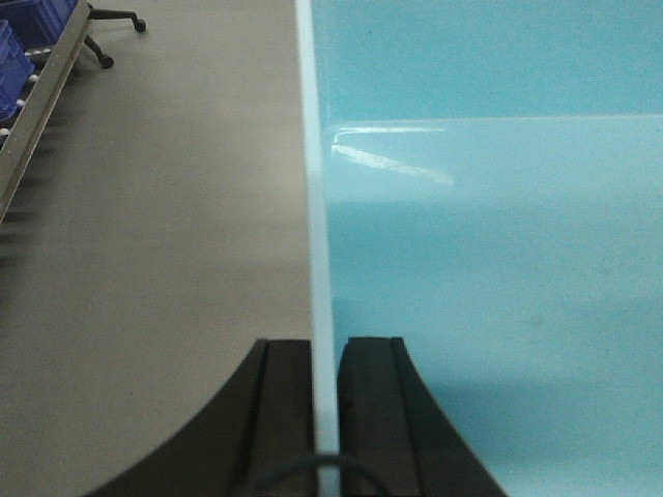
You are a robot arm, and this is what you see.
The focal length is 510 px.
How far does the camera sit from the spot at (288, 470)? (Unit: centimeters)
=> 7.4 cm
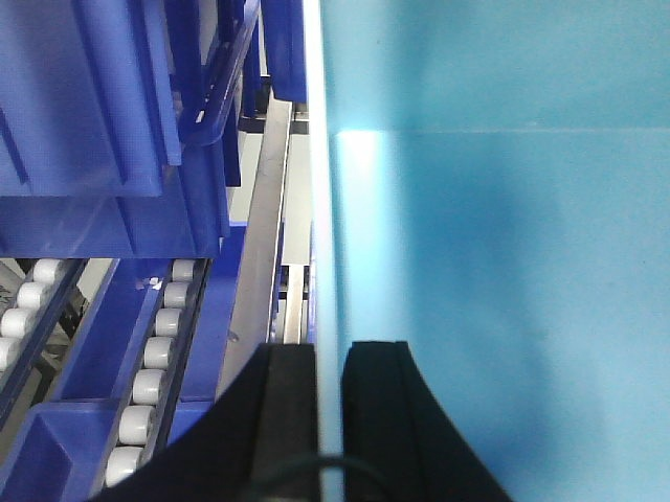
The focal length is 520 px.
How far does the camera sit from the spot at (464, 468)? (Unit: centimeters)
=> 7.4 cm
